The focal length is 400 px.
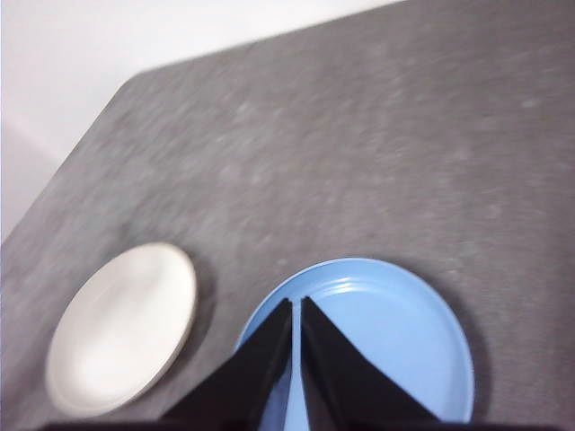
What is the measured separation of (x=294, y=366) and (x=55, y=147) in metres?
1.313

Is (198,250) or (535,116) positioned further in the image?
(198,250)

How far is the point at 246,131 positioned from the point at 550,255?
0.424 meters

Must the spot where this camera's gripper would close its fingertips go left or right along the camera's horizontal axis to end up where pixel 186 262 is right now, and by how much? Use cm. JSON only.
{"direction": "left", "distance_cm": 12.5}

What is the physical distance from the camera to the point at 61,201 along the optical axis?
0.730 m

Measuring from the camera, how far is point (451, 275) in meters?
0.347

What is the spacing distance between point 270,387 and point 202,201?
1.611 feet

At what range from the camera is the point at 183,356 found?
16.55 inches

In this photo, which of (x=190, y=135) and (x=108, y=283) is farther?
(x=190, y=135)

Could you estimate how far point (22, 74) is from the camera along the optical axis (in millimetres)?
1049

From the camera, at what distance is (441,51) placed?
1.699ft

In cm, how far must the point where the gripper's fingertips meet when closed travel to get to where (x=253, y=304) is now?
30.4

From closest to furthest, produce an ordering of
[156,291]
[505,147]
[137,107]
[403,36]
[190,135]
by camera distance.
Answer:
[505,147]
[156,291]
[403,36]
[190,135]
[137,107]

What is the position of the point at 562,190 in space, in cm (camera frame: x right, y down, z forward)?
(22.8, -2.0, 34.6)

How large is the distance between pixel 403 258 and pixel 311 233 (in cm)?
10.7

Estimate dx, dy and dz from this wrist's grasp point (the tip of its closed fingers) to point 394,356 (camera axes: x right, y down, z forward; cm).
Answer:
(7.9, 8.4, 20.3)

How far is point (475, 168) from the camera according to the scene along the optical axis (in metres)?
0.397

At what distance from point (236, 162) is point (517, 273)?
1.240 ft

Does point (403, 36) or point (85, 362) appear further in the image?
point (403, 36)

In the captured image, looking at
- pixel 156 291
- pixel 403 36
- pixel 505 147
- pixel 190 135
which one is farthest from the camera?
pixel 190 135

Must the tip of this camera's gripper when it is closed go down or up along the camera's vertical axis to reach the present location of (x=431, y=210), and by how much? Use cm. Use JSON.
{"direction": "up", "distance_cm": 3.3}

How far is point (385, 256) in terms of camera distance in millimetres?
384

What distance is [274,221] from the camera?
0.473 metres

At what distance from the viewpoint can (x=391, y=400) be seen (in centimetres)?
7.1

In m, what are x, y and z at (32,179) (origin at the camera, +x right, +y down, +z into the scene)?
(-0.872, -0.117, 1.356)

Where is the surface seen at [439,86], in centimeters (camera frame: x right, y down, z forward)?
(17.2, -15.2, 48.3)

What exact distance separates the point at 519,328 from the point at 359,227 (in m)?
0.167
